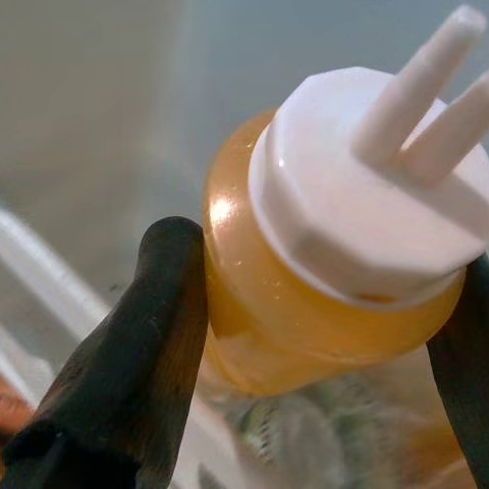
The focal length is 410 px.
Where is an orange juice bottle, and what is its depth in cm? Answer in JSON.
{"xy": [352, 198], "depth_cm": 5.8}
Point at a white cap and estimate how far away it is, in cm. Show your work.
Pixel: (375, 194)
Opposite edges: (337, 296), (420, 48)
Apparent size = √((420 - 337)² + (296 - 48)²) = 262 px
Real size ≈ 3.6 cm
Distance = focal length × real size / apparent size = 410 × 3.6 / 262 = 5.6 cm
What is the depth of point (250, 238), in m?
0.07
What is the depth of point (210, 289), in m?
0.08
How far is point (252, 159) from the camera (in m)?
0.07
